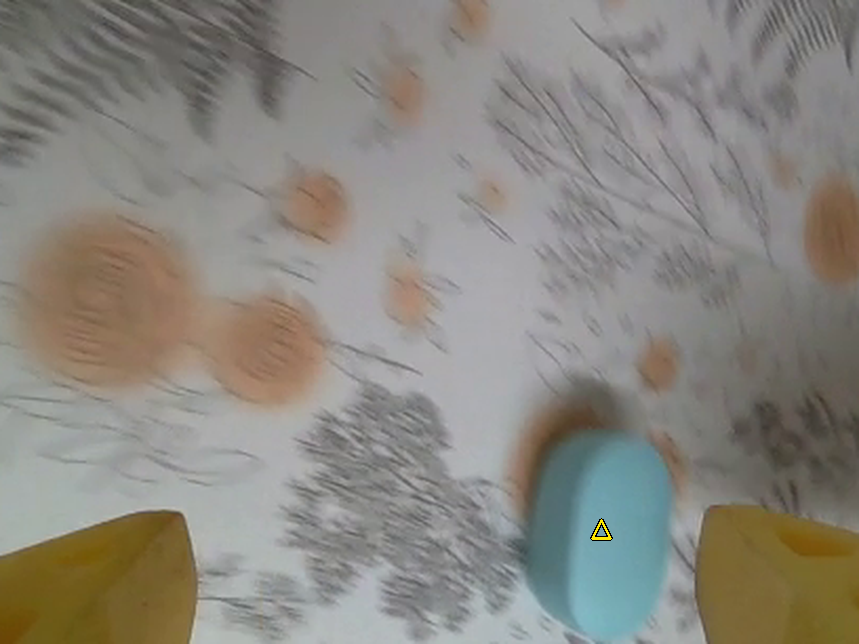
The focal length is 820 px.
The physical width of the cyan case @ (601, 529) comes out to 4 cm.
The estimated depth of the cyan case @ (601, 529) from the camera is 24 cm.
